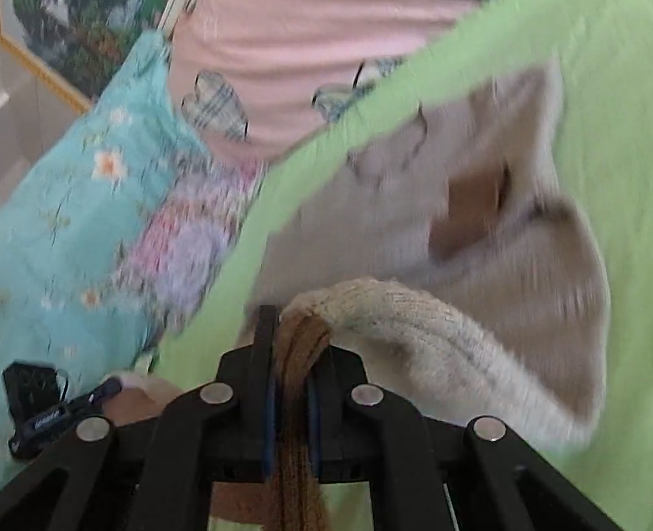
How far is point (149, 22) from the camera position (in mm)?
944

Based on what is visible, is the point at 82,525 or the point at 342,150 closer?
the point at 82,525

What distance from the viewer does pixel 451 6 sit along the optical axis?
45.1cm

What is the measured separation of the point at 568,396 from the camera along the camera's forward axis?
6.29 inches

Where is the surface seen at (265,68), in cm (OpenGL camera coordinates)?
(-10.6, 35.3, -65.4)

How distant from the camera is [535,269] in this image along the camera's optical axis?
8.79 inches

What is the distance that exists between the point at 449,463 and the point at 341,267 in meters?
0.389

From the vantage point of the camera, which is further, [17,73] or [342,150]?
[17,73]

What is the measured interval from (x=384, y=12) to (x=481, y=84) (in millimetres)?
208

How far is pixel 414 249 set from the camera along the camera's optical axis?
37.4 cm

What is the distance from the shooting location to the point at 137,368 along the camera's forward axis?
0.788 meters

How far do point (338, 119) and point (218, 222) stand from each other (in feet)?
1.209

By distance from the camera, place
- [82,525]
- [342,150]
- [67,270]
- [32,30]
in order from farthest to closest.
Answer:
[32,30], [67,270], [342,150], [82,525]

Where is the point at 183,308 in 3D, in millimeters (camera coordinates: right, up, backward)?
(-311, -100, -836)

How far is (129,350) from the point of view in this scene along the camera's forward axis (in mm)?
804

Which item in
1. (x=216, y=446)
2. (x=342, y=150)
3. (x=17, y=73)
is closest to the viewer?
(x=216, y=446)

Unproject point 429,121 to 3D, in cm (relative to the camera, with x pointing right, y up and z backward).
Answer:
(12.6, 16.8, -44.4)

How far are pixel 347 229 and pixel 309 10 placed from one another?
353 mm

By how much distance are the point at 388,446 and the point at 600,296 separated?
0.167 metres

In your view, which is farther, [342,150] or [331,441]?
[342,150]

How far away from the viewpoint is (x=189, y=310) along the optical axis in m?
0.833

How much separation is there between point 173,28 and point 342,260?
92.6 cm

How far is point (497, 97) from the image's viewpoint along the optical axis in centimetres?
34.9
